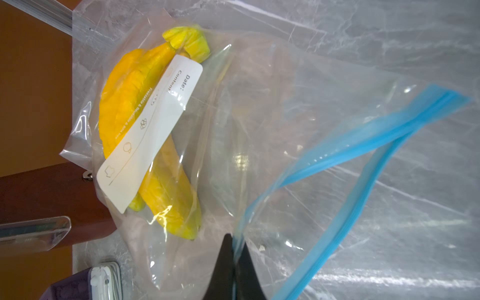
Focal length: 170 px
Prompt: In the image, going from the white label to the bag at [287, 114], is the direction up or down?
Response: up

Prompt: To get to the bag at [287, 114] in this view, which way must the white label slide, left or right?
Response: right

